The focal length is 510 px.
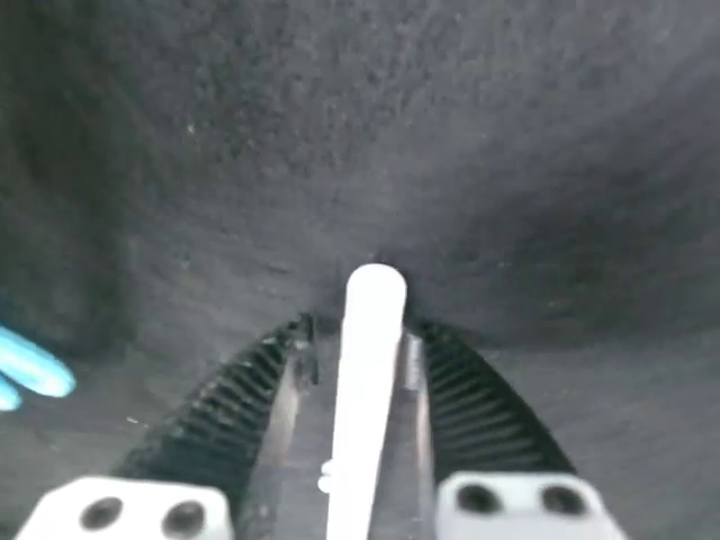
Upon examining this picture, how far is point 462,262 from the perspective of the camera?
0.102 m

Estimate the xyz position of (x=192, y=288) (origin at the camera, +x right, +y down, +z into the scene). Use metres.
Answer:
(-0.041, 0.004, 0.117)

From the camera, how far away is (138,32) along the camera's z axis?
0.083 metres

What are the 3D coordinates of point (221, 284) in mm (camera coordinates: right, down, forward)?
(-34, 3, 115)

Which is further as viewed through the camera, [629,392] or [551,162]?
[629,392]

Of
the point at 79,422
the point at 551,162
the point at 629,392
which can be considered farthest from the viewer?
the point at 79,422

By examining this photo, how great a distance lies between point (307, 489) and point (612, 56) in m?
0.151

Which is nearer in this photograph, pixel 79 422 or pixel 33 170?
pixel 33 170

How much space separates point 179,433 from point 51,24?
7.3cm

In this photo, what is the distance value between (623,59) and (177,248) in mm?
91

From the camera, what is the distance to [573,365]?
0.115 metres

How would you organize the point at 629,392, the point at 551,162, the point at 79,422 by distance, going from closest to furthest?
the point at 551,162, the point at 629,392, the point at 79,422

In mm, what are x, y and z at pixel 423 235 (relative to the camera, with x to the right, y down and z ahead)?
(10, -7, 100)

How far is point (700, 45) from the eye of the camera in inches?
2.89

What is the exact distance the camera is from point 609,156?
8.5 centimetres

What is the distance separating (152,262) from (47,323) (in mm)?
42

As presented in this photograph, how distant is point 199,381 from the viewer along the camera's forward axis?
0.138 metres

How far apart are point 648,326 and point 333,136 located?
75 millimetres

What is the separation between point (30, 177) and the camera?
10.4 cm

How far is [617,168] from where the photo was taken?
0.086m

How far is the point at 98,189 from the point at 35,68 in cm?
2.4

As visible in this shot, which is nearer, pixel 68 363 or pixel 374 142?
pixel 374 142

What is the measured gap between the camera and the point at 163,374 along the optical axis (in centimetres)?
13.8
